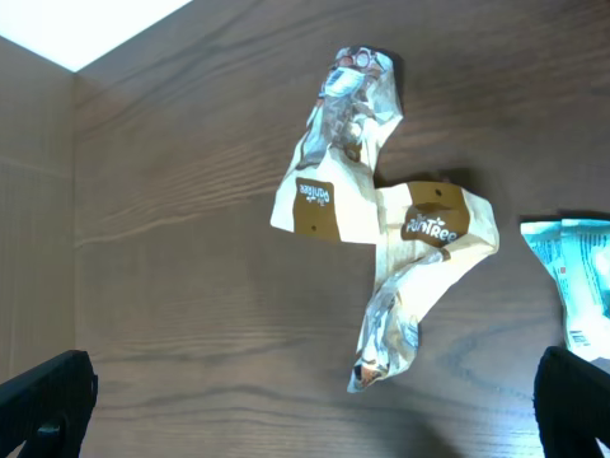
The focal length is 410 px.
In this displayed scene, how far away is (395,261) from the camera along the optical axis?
0.418 metres

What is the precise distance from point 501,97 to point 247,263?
13.39 inches

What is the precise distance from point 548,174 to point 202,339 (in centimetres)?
44.0

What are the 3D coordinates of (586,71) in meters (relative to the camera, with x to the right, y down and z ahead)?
(0.256, -0.143, 0.382)

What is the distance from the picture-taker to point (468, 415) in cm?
39.0

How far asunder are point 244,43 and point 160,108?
0.564ft

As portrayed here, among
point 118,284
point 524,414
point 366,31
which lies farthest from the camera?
point 118,284

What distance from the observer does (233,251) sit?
1.775ft

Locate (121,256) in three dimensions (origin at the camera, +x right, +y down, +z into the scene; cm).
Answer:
(-29.2, 4.3, 64.2)

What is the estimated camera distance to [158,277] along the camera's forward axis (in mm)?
598

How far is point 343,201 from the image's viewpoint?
42.2 cm

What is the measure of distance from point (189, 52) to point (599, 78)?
52.7cm

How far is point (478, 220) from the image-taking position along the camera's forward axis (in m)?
0.357

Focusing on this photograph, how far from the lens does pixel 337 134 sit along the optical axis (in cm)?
44.7

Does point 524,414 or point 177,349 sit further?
point 177,349

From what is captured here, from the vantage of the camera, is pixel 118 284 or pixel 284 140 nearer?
pixel 284 140

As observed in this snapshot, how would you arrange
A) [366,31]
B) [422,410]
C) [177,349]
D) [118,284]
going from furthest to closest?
[118,284]
[177,349]
[366,31]
[422,410]

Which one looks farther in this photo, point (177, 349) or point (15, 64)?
point (15, 64)

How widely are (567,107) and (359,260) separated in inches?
9.62

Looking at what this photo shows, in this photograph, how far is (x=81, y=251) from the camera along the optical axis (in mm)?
691

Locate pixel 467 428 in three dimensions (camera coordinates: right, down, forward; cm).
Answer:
(15.1, 18.6, 38.9)

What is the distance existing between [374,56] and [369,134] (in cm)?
8.4

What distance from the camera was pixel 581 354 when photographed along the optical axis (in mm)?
329
